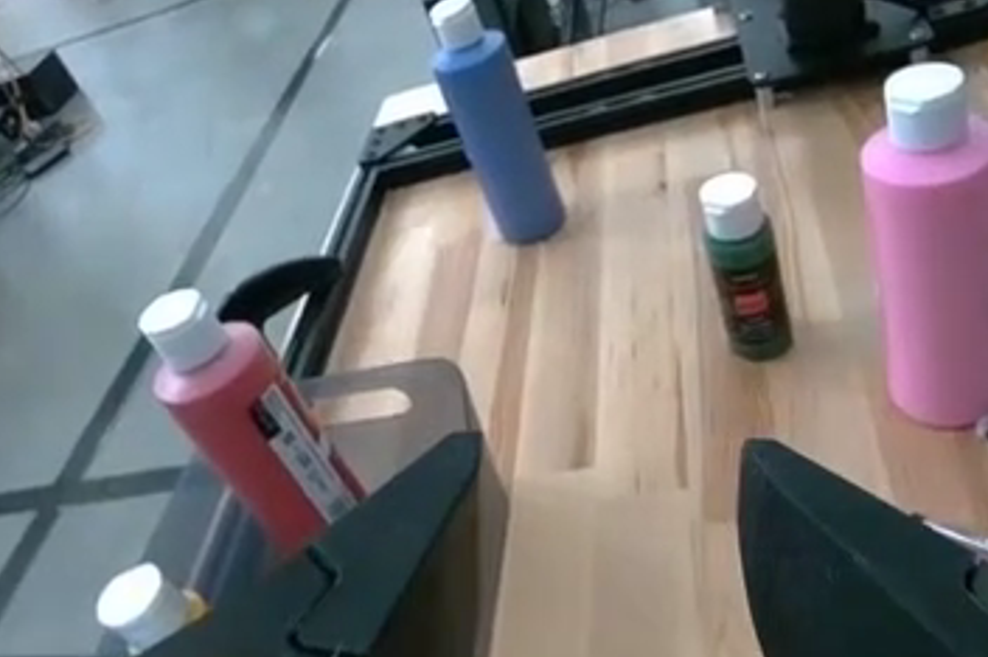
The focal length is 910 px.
Is the gripper more to the left than the small red bottle at (225, 388) is?
Answer: no
In gripper-forward terms, how far away is the small red bottle at (225, 388) from the tips in centimeters? Tell me briefly.
Answer: Around 25.4 cm forward.
